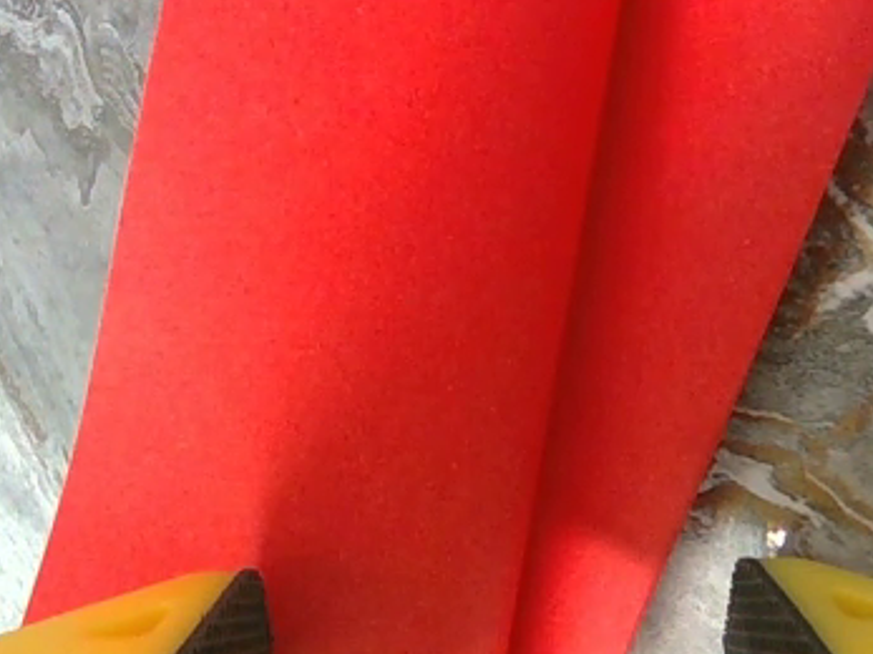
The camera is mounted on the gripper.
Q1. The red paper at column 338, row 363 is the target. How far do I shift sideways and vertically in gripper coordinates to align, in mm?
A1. left by 15, up by 24

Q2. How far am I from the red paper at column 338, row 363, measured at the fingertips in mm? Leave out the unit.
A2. 29

